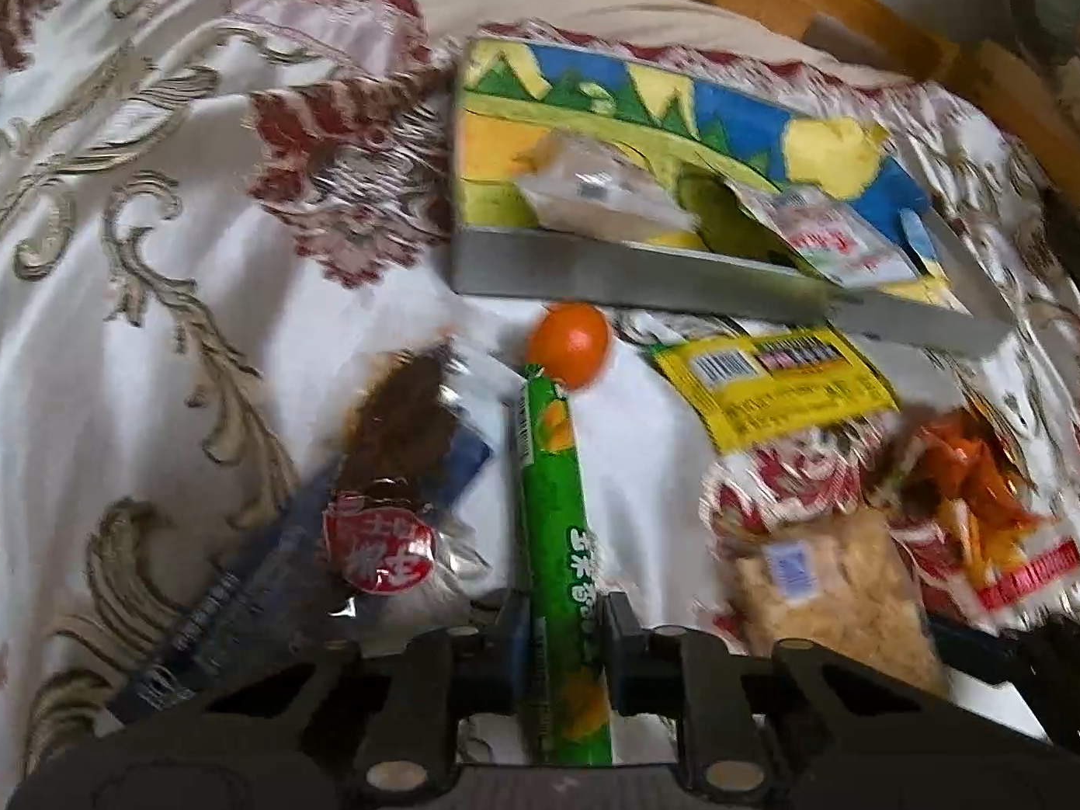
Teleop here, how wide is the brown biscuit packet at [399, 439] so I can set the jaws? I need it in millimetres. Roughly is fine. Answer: Around 28 mm.
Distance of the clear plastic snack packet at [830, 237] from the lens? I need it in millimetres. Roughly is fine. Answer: Around 265 mm.
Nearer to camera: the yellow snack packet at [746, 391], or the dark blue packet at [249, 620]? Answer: The dark blue packet.
